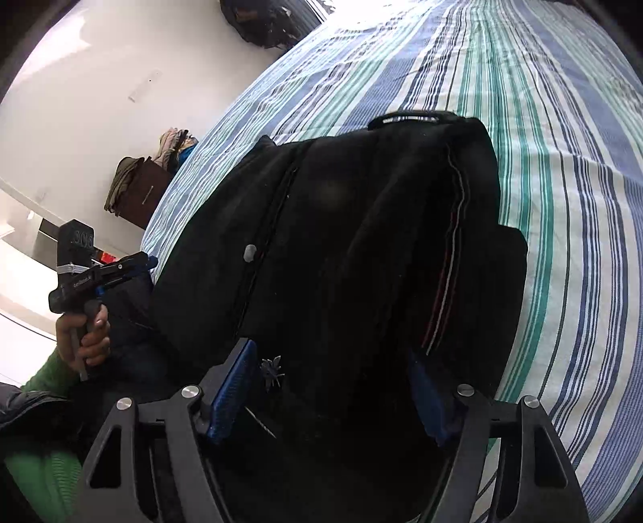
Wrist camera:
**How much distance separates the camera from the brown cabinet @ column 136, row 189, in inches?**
approx. 46.4 in

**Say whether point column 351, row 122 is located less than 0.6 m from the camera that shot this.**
yes

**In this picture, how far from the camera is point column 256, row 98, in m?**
approx. 0.547 m

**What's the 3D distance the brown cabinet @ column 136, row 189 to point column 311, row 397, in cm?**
approx. 172.0 cm

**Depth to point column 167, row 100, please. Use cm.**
approx. 133.8 cm

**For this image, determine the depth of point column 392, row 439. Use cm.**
approx. 11.1 cm

